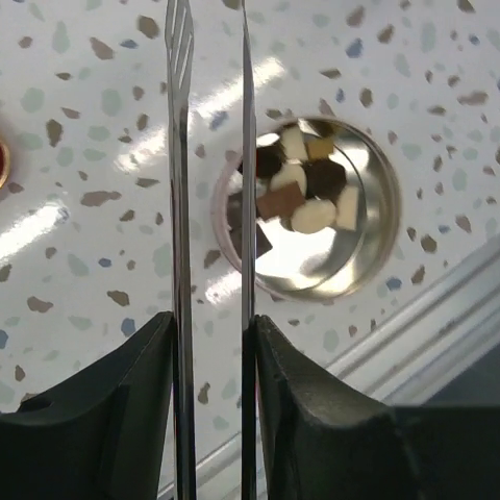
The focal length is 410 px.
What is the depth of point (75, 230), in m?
0.322
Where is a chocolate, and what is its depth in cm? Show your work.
Position in the image: (281, 202)
Endpoints: (275, 191), (285, 217)
Size in the image = sqrt((285 - 275)^2 + (217 - 191)^2) = 28 px
Real size: about 2.2 cm
Distance = focal length * real size / size in the image = 410 * 2.2 / 28 = 32.2 cm
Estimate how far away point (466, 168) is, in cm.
37.6
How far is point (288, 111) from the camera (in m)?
0.342
